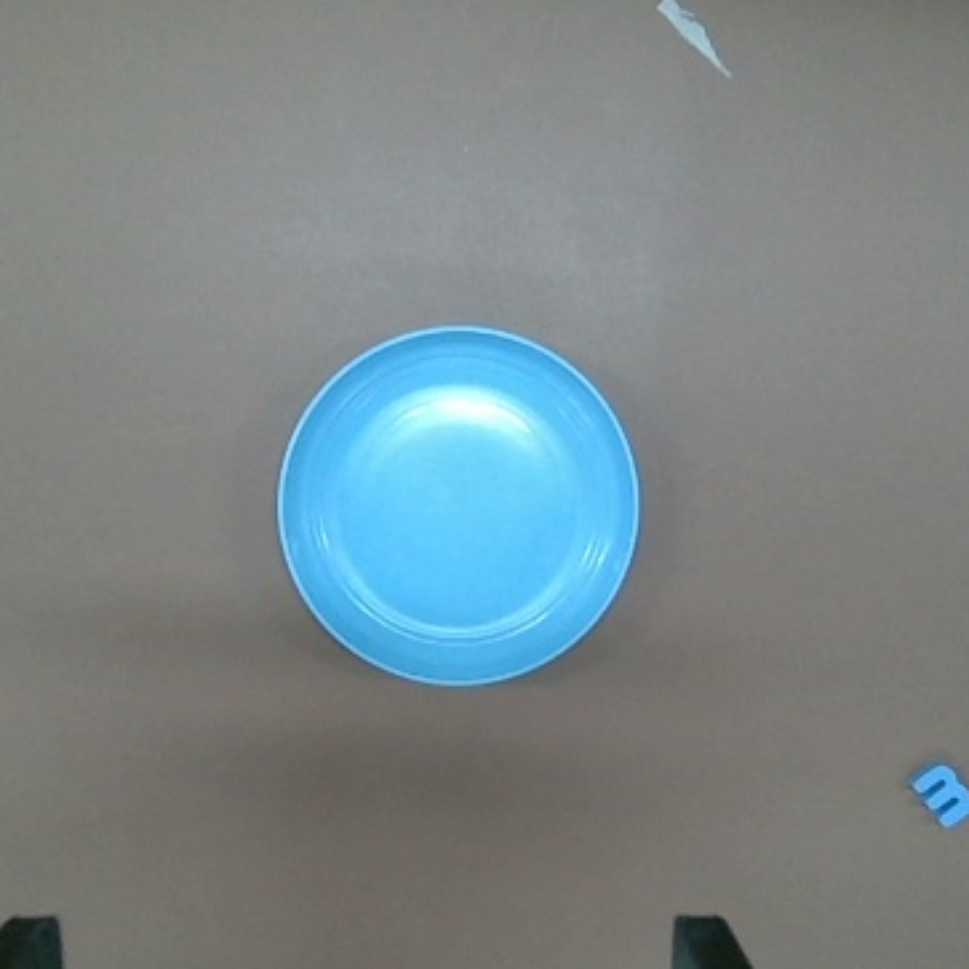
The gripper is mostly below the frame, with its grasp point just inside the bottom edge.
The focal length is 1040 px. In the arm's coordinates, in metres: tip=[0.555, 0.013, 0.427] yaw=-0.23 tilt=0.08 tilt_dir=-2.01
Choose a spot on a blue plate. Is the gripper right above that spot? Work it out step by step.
Blue plate: at (460, 489)
Spot straight below the gripper: (429, 534)
Gap right in the picture: about 0.017 m
Gap up in the picture: about 0.024 m
Picture right, in the arm's axes = (cos(yaw), sin(yaw)) = (cos(-0.23), sin(-0.23)) = (0.974, -0.228)
Picture up, in the arm's axes = (-sin(yaw), cos(yaw)) = (0.228, 0.974)
Move = gap right * picture right + gap up * picture up = 0.017 * (0.974, -0.228) + 0.024 * (0.228, 0.974) = (0.022, 0.019) m
Target = tip + move = (0.555, 0.013) + (0.022, 0.019) = (0.577, 0.032) m
Distance to move = sqrt(0.022^2 + 0.019^2) = 0.029 m
Lined up (within 0.02 m)? 0.029 >= 0.02, so no
